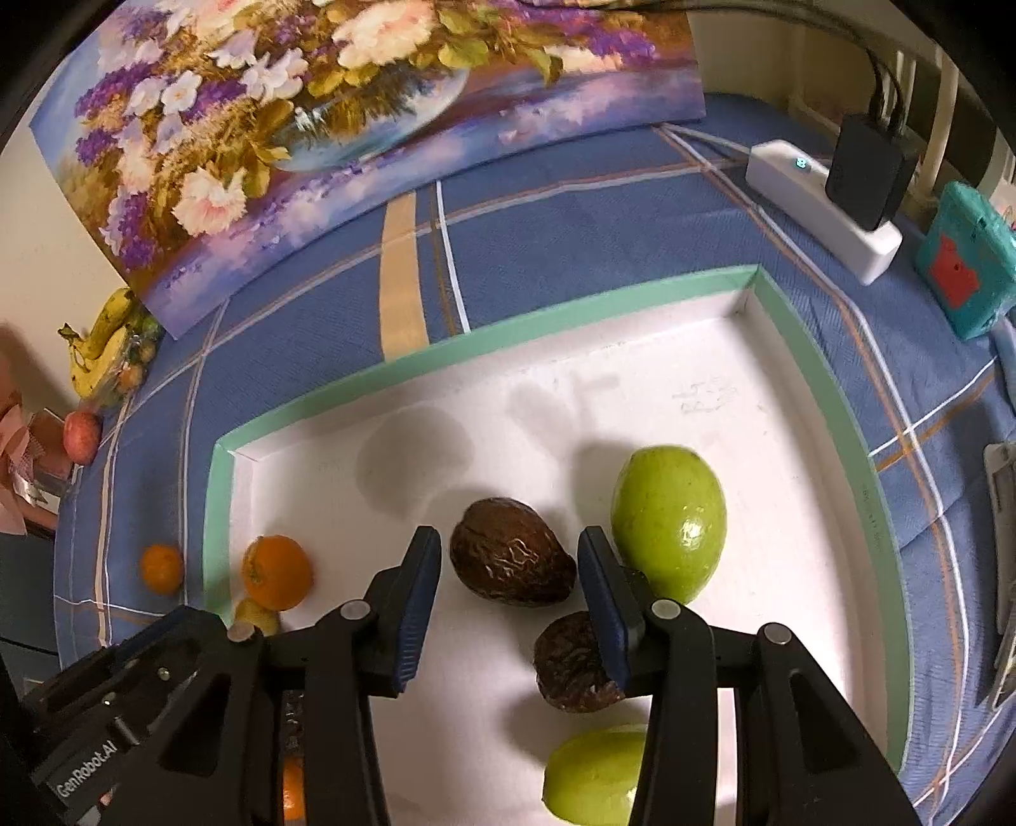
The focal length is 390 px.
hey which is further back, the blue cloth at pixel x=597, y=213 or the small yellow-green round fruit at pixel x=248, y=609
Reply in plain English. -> Of the blue cloth at pixel x=597, y=213 and the small yellow-green round fruit at pixel x=248, y=609, the one sitting further away is the blue cloth.
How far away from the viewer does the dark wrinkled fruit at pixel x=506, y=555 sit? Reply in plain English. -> By my estimate, the dark wrinkled fruit at pixel x=506, y=555 is 117 millimeters from the camera.
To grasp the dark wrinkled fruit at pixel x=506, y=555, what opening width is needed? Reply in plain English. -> A gripper closing on the dark wrinkled fruit at pixel x=506, y=555 needs an opening of about 43 millimeters.
